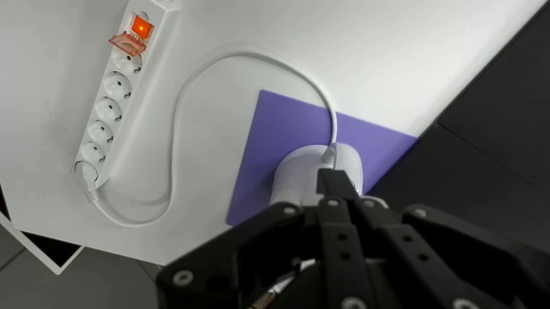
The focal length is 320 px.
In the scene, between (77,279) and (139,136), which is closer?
(139,136)

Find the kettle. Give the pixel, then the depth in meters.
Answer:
(296, 176), 0.398 meters

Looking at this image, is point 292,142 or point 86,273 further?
point 86,273

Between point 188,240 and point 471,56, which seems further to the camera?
point 188,240

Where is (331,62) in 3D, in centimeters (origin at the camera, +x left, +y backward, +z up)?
(-7.2, -40.7, 12.1)

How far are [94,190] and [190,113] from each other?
0.672 ft

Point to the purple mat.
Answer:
(283, 120)

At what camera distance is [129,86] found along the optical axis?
0.43 metres

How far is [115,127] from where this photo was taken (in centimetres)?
45.9

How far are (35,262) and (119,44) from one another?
41.35 inches

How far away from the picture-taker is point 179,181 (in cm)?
53.6

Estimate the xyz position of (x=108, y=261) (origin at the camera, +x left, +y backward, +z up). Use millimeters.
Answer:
(628, -1177, -393)

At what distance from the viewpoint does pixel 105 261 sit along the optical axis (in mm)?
1172

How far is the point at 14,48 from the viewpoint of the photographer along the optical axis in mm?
460

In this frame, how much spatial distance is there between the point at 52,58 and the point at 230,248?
0.51 m

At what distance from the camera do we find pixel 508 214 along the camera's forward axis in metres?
0.47

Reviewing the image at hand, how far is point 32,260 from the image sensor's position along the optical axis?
1059mm

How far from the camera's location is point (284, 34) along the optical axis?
15.73 inches

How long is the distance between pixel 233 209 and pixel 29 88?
1.218ft
